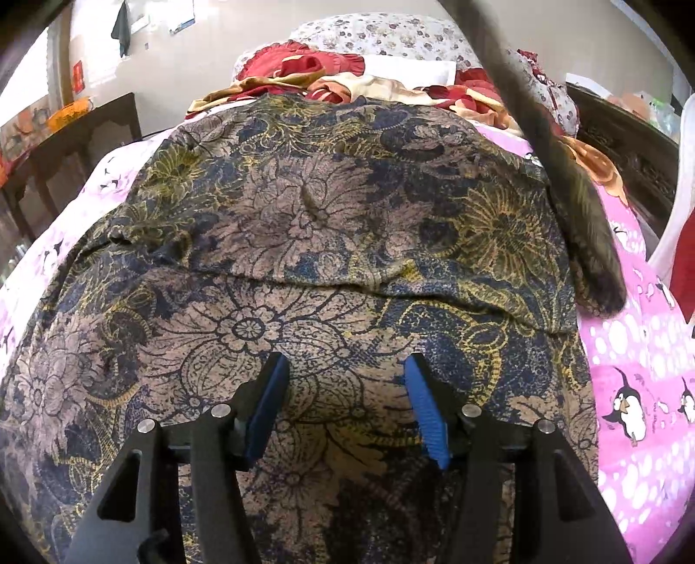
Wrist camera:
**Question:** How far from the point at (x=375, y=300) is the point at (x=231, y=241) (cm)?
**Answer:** 10.4

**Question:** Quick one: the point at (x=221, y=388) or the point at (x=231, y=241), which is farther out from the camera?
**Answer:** point at (x=231, y=241)

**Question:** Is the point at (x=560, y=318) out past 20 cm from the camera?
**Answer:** No

